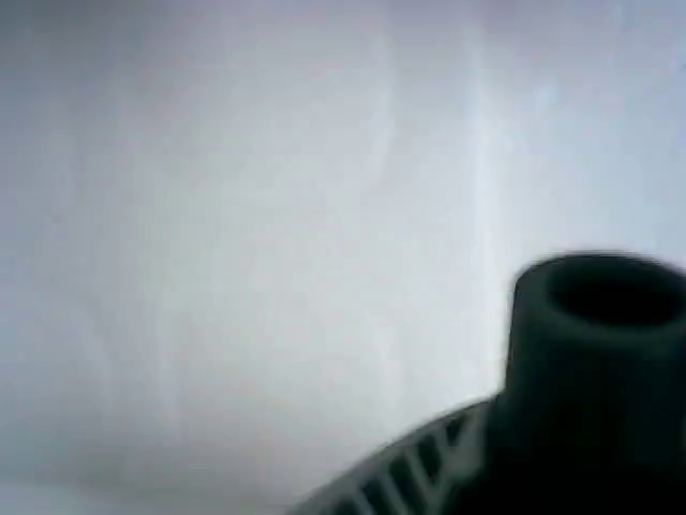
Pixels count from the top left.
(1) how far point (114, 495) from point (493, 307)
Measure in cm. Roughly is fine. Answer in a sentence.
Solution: It's about 17 cm.
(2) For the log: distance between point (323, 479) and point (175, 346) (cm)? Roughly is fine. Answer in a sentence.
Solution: It's about 8 cm.
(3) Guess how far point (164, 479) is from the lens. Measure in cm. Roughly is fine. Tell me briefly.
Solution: Roughly 18 cm from the viewpoint.
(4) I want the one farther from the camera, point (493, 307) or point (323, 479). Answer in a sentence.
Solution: The more distant is point (493, 307).
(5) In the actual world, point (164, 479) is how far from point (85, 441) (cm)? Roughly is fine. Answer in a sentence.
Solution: It's about 3 cm.
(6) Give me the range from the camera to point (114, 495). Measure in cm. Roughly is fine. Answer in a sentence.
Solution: The camera is 18 cm from point (114, 495).
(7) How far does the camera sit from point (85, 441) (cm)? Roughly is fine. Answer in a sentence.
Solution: Its depth is about 18 cm.
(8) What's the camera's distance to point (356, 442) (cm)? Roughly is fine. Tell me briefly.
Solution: 19 cm from the camera.
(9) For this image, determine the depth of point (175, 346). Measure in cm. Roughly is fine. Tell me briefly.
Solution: 20 cm from the camera.
